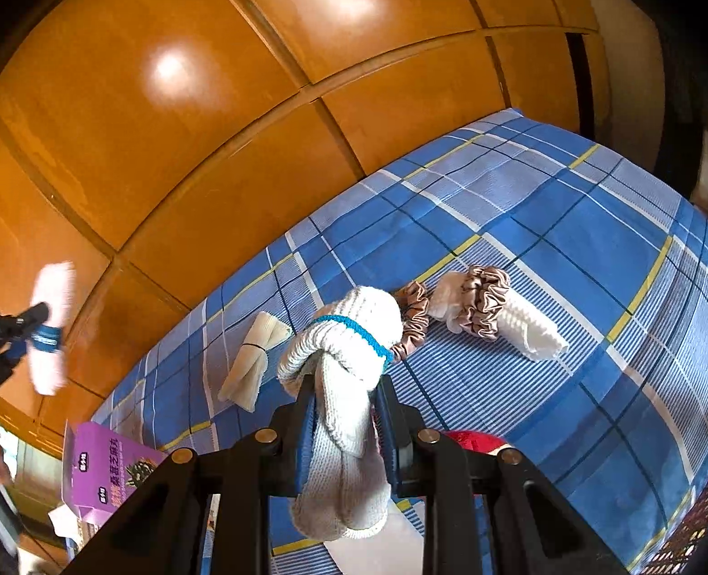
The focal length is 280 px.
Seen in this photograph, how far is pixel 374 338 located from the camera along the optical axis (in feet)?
0.381

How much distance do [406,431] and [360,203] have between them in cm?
33.5

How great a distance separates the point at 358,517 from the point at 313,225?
363mm

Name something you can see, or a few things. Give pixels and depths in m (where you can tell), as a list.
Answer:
- beige rolled cloth (252, 359): 0.252 m
- bedcover (556, 226): 0.218 m
- white sheet (398, 548)
- purple box (108, 472)
- dark doorway (668, 105)
- brown satin scrunchie (414, 317): 0.203 m

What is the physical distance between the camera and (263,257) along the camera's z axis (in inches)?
15.70

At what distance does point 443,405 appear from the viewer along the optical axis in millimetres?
177

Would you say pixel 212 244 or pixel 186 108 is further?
pixel 212 244

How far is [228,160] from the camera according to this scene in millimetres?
338

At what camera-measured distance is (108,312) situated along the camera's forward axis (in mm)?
360

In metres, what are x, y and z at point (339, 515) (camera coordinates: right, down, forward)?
(-0.005, 0.083, 0.076)

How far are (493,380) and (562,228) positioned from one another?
16.9cm

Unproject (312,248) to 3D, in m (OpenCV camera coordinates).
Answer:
(-0.053, -0.051, 0.356)

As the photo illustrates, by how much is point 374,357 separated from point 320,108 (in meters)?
0.377

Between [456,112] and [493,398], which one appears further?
[456,112]

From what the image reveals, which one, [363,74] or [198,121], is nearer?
[198,121]

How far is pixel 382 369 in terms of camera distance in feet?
0.376

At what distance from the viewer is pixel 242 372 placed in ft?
0.807

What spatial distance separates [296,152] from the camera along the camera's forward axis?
14.68 inches
